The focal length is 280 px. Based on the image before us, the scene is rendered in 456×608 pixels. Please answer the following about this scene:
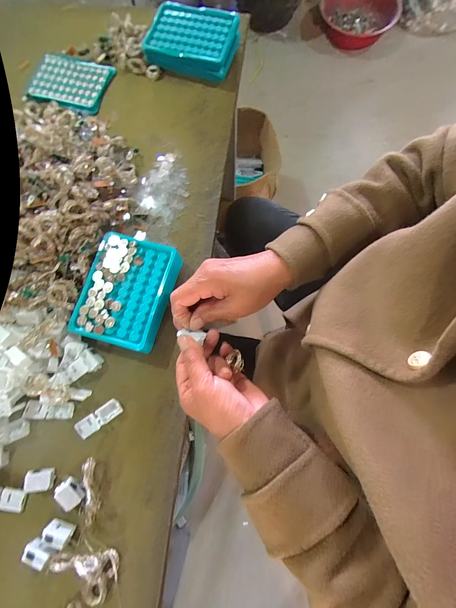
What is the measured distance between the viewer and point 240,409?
0.258 m

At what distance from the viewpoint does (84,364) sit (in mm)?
337

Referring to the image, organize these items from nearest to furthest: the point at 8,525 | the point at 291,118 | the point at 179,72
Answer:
the point at 8,525, the point at 179,72, the point at 291,118

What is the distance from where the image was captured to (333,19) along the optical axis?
1322 millimetres

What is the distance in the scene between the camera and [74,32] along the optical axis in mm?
482

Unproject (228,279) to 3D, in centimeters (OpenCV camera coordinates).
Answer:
(0.0, -2.3, 27.6)

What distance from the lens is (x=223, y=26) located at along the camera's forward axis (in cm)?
42.7

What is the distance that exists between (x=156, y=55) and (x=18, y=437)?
555mm

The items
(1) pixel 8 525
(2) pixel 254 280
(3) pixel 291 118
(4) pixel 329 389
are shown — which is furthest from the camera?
(3) pixel 291 118

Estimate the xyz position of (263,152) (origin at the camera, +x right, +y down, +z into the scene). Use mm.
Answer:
(130, -559, 1050)

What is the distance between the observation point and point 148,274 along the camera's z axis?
0.347 meters

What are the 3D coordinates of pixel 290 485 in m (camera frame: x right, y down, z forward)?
(0.051, 0.149, 0.233)

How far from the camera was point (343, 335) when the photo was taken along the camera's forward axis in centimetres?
23.8

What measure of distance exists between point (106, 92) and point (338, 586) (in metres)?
0.650

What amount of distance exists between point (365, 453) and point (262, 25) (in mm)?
1911

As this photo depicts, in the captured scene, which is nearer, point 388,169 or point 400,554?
point 400,554

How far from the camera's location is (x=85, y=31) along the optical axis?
481 millimetres

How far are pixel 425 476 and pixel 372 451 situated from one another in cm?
2.7

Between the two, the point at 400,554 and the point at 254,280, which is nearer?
the point at 400,554

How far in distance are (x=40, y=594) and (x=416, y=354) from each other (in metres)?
0.426

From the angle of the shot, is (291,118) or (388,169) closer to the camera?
(388,169)

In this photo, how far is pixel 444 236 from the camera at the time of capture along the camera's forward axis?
18.6 centimetres

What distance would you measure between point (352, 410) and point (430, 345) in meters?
0.071
